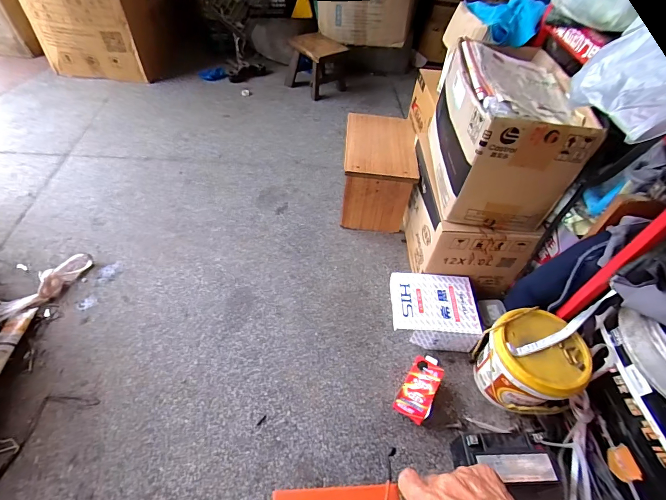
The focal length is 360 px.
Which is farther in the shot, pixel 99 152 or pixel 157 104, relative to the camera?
pixel 157 104

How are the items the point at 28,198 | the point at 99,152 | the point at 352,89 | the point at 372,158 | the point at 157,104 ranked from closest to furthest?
1. the point at 372,158
2. the point at 28,198
3. the point at 99,152
4. the point at 157,104
5. the point at 352,89

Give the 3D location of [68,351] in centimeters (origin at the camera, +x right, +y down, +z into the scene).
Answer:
(-57.2, 22.0, 76.9)

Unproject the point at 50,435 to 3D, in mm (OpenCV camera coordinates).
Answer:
(-527, 346, 661)

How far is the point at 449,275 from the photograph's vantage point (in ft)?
2.897

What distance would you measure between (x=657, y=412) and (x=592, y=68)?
1.823 ft

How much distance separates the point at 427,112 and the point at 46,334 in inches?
46.71

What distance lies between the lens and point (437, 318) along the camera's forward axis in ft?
2.603

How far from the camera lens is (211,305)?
87.2 centimetres

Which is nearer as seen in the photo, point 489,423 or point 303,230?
point 489,423

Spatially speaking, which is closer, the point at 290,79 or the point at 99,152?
the point at 99,152

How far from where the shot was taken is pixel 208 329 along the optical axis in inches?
32.76

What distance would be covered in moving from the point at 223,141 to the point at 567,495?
53.20 inches

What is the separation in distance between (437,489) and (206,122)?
4.616ft

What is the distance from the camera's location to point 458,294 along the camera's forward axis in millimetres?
841

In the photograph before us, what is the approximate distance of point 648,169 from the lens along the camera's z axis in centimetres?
58.5

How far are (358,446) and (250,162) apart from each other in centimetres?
92.6

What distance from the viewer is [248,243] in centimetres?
100.9

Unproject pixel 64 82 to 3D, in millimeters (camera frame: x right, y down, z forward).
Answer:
(-1140, -709, 1504)

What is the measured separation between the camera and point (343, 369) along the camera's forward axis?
79.5cm

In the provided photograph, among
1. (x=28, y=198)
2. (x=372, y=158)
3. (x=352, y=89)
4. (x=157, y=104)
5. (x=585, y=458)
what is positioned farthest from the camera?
(x=352, y=89)

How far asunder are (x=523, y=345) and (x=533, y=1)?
782 mm

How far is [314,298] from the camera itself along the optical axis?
911 millimetres
